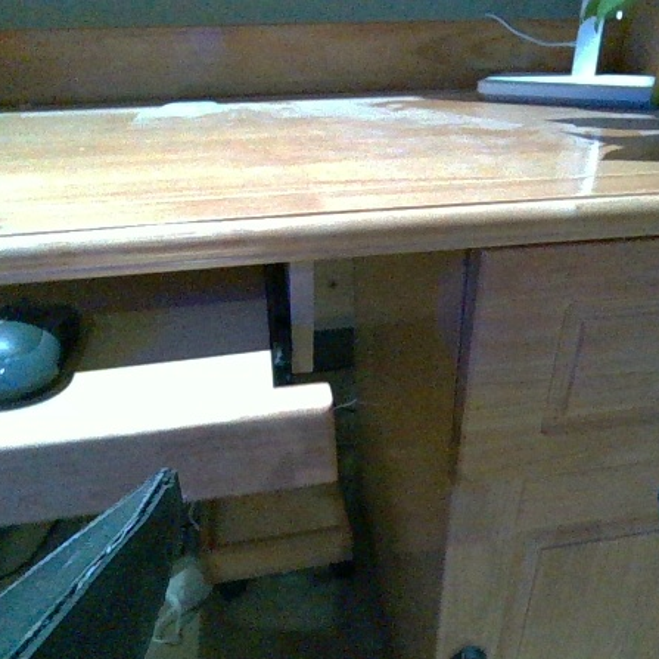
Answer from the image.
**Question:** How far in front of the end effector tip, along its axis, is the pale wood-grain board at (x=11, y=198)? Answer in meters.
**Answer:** 0.264 meters

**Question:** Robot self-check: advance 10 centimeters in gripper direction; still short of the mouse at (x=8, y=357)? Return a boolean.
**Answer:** True

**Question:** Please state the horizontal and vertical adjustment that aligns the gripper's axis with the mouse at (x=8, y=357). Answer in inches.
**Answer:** Left by 7.5 inches / down by 3.0 inches

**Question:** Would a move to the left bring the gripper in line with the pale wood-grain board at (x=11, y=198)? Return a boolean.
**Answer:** True

